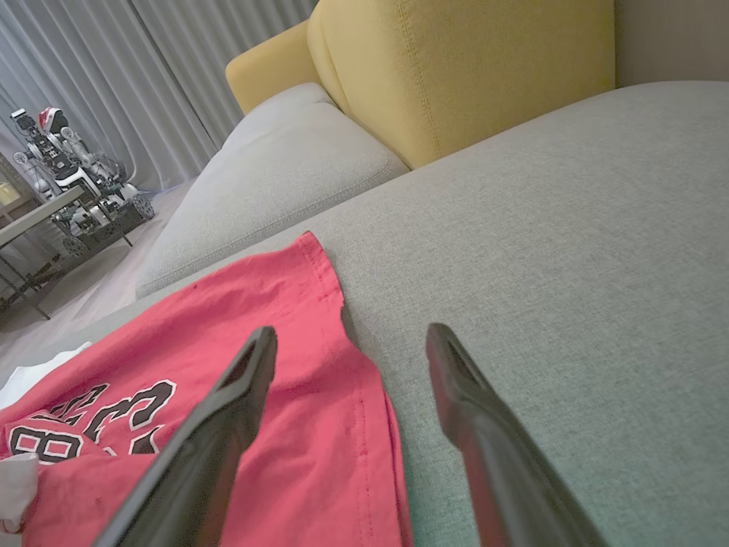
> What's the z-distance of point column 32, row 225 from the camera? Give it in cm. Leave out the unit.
171
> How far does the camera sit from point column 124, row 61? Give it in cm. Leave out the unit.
281
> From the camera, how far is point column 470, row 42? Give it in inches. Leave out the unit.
19
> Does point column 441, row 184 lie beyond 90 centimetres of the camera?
No
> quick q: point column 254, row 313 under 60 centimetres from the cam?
Yes
